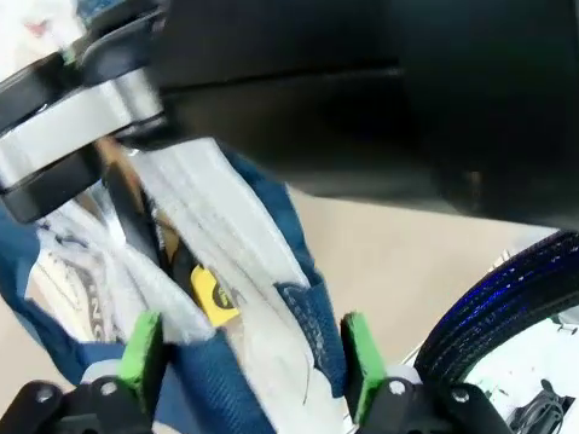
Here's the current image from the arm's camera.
[INFO] the spot at pixel x=359, y=219 distance from lens: 0.455 m
[INFO] range the spot at pixel x=9, y=362 to the spot at pixel x=227, y=119: 0.395 m
[INFO] the spot at pixel x=190, y=104 distance from lens: 0.065 m
[INFO] the spot at pixel x=56, y=149 to the spot at pixel x=422, y=271 dist: 0.470 m
[INFO] the spot at pixel x=359, y=219 / the spot at pixel x=190, y=104 distance: 0.401 m
[INFO] the spot at pixel x=9, y=362 depth: 0.331 m
[INFO] more remote of the spot at pixel x=227, y=119 and the spot at pixel x=422, y=271: the spot at pixel x=422, y=271
